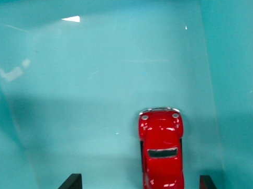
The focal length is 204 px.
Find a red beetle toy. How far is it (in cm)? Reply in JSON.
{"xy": [160, 155], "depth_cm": 18.6}
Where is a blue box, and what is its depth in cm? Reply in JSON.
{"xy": [238, 85], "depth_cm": 17.2}
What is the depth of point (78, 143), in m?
0.224
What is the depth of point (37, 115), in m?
0.215
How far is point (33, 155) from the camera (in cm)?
22.4
